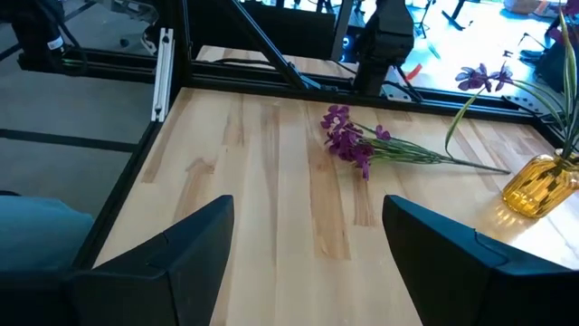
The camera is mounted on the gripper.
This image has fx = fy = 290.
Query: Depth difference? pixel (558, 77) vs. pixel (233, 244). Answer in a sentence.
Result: In this image, pixel (558, 77) is behind pixel (233, 244) by roughly 2.40 meters.
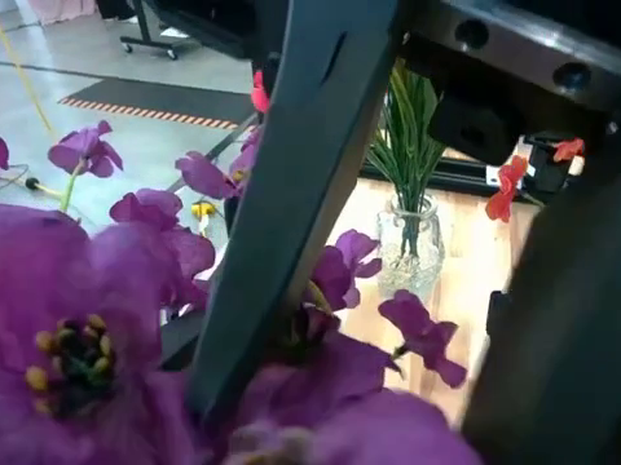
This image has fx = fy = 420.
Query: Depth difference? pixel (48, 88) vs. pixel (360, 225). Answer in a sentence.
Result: In this image, pixel (48, 88) is behind pixel (360, 225) by roughly 2.65 meters.
